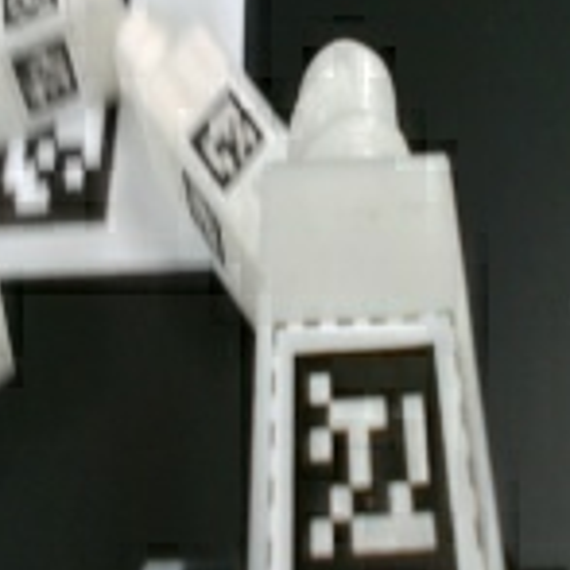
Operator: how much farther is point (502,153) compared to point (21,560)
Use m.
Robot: 0.036 meters
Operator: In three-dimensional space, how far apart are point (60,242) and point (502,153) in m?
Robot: 0.174 meters
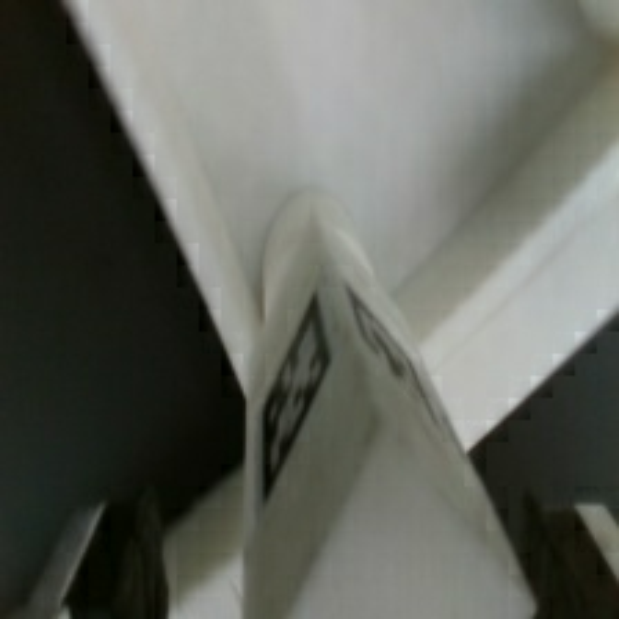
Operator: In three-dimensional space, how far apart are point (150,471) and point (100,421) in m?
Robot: 0.021 meters
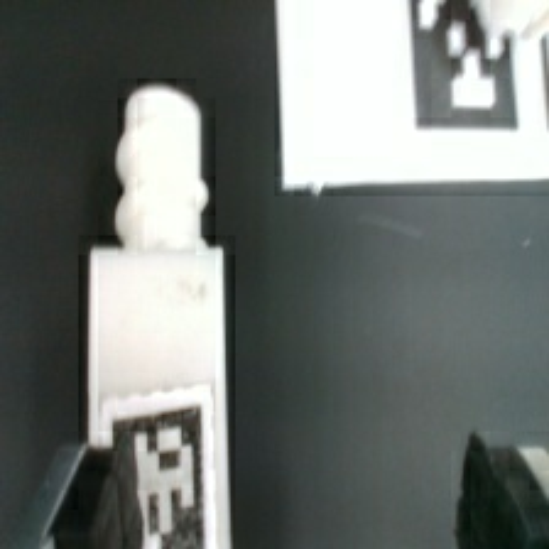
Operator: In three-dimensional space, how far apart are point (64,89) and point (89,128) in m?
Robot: 0.010 meters
